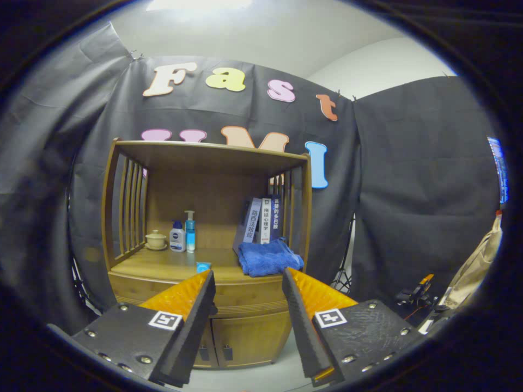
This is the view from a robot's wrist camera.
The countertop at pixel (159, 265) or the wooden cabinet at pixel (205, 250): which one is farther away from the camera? the wooden cabinet
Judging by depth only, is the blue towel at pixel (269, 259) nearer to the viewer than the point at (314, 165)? yes
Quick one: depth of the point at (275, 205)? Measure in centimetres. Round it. 66 cm
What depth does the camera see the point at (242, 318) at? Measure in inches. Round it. 15 in
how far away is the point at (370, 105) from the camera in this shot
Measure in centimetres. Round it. 114 cm
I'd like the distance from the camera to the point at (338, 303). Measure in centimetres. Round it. 8 cm
